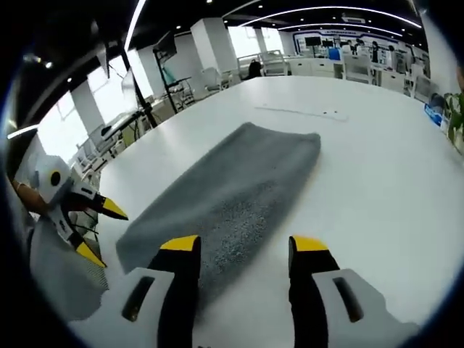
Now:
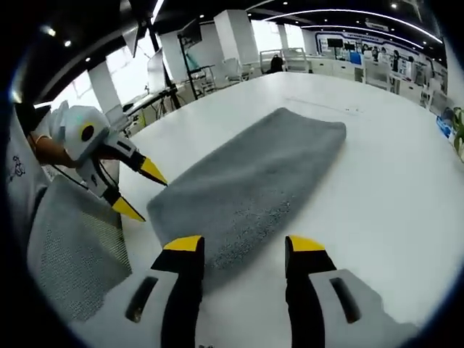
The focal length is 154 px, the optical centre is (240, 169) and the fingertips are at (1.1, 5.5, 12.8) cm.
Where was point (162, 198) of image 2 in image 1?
[130, 234]
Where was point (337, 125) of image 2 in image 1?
[310, 136]
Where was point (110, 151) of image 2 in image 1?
[75, 197]
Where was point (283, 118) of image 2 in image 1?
[248, 136]
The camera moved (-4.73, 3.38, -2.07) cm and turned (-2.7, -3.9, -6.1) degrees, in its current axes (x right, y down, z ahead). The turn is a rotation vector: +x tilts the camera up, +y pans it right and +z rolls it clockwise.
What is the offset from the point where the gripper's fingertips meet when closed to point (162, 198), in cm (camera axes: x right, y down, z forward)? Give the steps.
Same point in image 1: (130, 234)
Lens distortion: too large to triangulate
Estimated depth ≈ 20.1 cm
Right of the camera ≈ -11.3 cm
Down from the camera ≈ 4.1 cm
Offset = (right, down, depth) - fingertips = (-11.3, 4.1, 20.1) - (1.1, 5.5, 12.8) = (-12.4, -1.4, 7.3) cm
Would closing now pinch that exact spot? no
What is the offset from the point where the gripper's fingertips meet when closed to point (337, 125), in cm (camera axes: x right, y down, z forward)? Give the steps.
Same point in image 1: (310, 136)
Lens distortion: too large to triangulate
Estimated depth ≈ 25.1 cm
Right of the camera ≈ 19.2 cm
Down from the camera ≈ -8.8 cm
Offset = (right, down, depth) - fingertips = (19.2, -8.8, 25.1) - (1.1, 5.5, 12.8) = (18.1, -14.3, 12.3) cm
Would closing now pinch that exact spot? no
